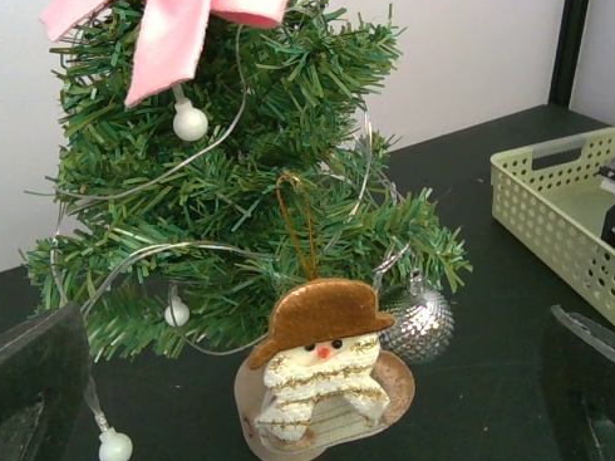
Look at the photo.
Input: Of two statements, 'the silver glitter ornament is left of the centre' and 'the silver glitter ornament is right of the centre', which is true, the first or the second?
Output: the second
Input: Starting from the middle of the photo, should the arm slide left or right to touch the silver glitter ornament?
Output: right
